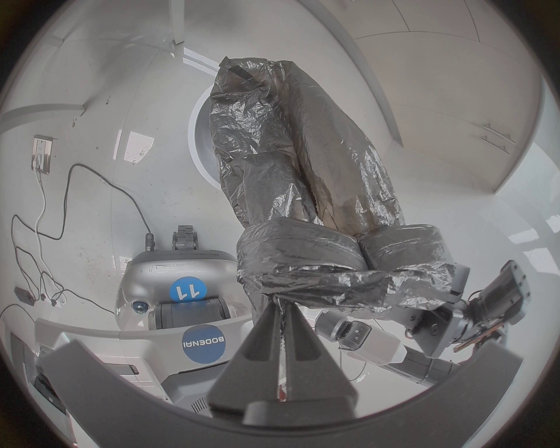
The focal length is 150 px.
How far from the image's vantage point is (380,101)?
594 mm

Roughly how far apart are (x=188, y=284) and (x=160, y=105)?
495mm

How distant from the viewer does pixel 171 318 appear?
25.8 centimetres

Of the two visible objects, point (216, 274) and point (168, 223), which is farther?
point (168, 223)

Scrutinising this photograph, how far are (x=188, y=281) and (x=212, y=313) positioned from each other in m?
0.102

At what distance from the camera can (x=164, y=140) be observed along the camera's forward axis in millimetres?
336

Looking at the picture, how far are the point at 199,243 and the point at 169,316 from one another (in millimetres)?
338

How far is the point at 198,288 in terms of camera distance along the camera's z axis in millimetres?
355

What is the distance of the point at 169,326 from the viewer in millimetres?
236

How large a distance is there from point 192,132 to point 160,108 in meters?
0.275

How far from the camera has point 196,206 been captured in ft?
1.619

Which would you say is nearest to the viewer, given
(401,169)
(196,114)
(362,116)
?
(196,114)

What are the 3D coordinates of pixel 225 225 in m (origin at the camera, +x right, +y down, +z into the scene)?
(-0.217, 0.009, 0.595)

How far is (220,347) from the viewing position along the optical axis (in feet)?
0.696

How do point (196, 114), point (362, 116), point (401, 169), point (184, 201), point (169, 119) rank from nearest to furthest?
point (196, 114), point (169, 119), point (184, 201), point (362, 116), point (401, 169)

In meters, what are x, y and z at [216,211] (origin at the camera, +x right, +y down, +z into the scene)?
(-0.235, -0.048, 0.544)

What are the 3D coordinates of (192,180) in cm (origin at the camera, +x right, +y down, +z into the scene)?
(-28.4, -14.0, 44.2)

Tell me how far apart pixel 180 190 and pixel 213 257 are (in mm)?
249

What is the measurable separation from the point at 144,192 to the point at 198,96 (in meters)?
0.331

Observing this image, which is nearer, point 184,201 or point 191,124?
point 191,124

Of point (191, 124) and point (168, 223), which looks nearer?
point (191, 124)

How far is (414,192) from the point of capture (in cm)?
72.8

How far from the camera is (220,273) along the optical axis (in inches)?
15.61
